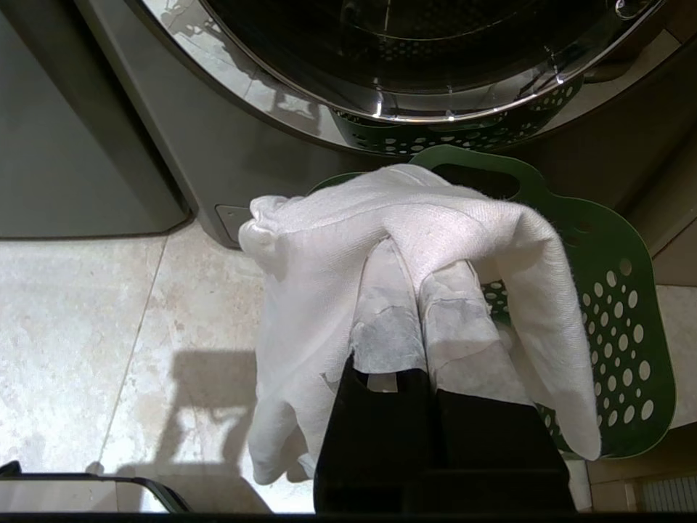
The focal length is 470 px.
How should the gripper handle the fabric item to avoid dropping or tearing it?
Grip firmly and lift gently
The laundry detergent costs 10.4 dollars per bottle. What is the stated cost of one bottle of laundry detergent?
10.4 dollars
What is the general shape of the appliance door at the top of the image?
Round
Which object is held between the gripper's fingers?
A white cloth item
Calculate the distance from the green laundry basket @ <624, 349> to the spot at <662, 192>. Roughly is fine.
Roughly 10 inches in a straight line.
